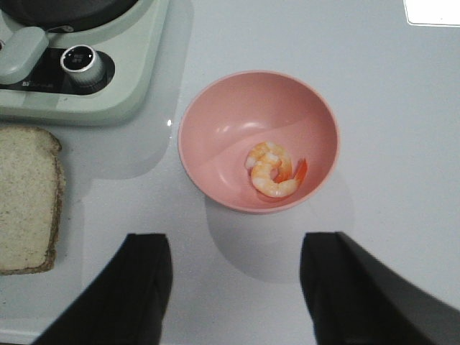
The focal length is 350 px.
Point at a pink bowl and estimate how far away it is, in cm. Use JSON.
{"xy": [245, 109], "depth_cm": 35.0}
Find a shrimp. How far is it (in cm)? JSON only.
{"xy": [269, 162], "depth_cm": 32.7}
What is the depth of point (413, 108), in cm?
37.1
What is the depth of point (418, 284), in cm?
29.9
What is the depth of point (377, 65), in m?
0.396
